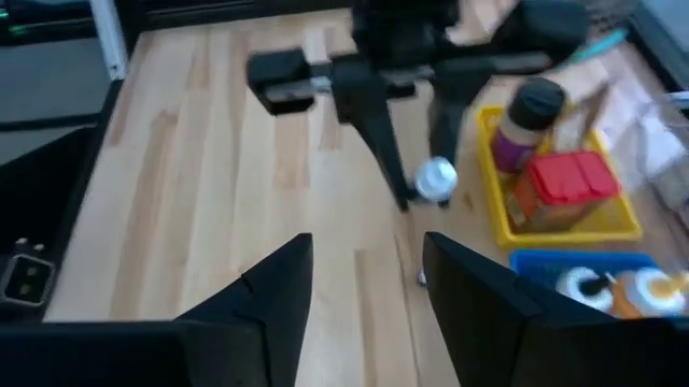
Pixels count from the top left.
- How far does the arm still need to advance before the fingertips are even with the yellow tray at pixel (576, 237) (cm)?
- Around 16.4 cm
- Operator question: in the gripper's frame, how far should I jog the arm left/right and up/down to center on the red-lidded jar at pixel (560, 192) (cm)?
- 16.6 cm right, 4.4 cm down
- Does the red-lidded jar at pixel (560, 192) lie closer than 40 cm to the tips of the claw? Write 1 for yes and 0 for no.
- 1
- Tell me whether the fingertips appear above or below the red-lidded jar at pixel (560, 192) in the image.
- Below
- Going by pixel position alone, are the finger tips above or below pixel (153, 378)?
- Above
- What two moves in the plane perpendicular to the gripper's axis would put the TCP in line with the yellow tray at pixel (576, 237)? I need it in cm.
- 18.5 cm right, 8.1 cm down
